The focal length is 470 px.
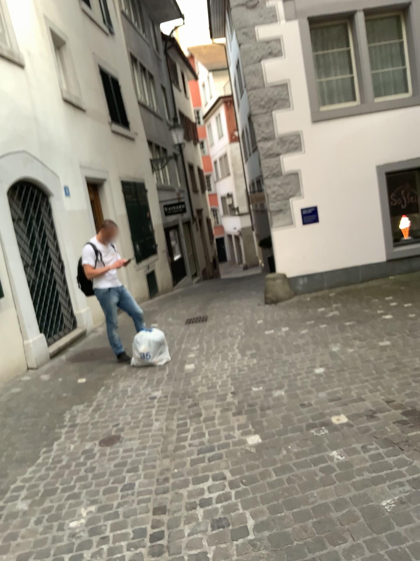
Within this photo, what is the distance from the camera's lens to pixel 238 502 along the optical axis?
8.20 feet

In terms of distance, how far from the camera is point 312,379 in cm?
391

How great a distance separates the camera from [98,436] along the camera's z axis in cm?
363

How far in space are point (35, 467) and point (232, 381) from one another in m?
1.77

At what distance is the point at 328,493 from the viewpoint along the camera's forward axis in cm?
239

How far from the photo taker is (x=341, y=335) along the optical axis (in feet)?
16.3

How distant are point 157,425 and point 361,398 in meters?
1.53

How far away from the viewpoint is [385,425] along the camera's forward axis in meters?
2.91

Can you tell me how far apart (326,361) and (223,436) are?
1.43 meters

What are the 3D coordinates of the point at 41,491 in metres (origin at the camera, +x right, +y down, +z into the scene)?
(-1.06, 1.33, 2.96)

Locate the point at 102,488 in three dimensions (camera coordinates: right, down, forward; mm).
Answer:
(-658, 1277, 2883)

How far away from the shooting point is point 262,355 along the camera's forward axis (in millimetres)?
4859

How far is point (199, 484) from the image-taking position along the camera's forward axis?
274 cm

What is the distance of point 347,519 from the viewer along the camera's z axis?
7.15ft

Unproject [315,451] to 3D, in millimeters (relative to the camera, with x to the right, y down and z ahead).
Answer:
(617, 1020, 2799)
